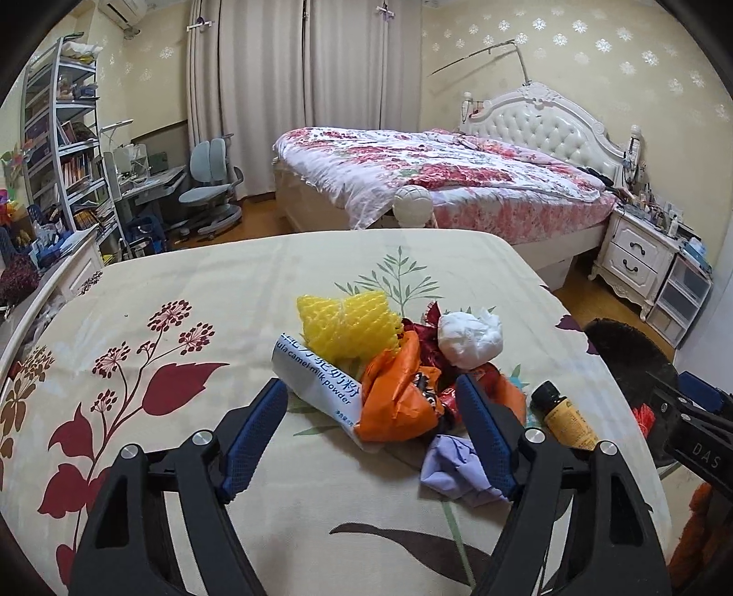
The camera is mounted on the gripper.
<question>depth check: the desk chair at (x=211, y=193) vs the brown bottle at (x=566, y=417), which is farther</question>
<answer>The desk chair</answer>
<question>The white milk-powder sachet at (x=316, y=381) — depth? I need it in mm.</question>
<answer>163 mm</answer>
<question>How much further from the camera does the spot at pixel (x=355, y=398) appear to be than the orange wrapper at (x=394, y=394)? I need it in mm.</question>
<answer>24 mm</answer>
